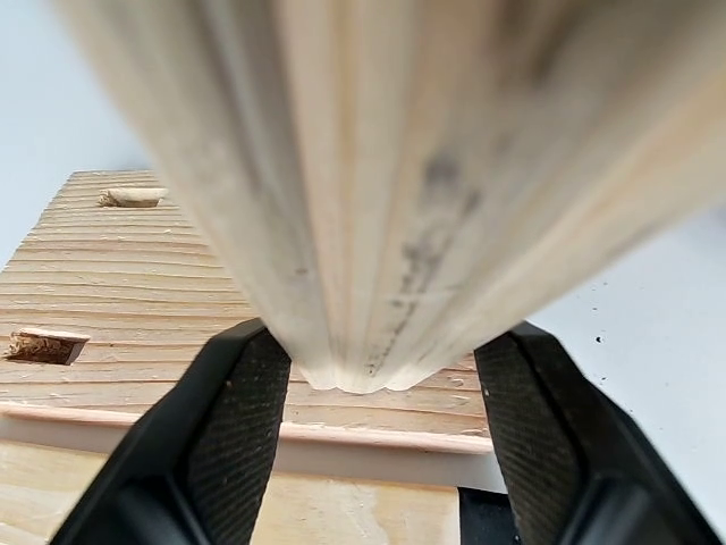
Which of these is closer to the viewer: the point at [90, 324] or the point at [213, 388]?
The point at [213, 388]
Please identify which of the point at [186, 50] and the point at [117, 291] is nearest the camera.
The point at [186, 50]
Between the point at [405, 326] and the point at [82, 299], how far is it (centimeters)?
14.5 cm
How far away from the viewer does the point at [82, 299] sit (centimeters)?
14.0 cm
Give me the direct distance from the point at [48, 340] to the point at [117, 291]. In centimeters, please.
3.0 cm
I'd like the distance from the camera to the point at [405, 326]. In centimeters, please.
6.7 cm
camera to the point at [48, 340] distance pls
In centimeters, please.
13.3 cm
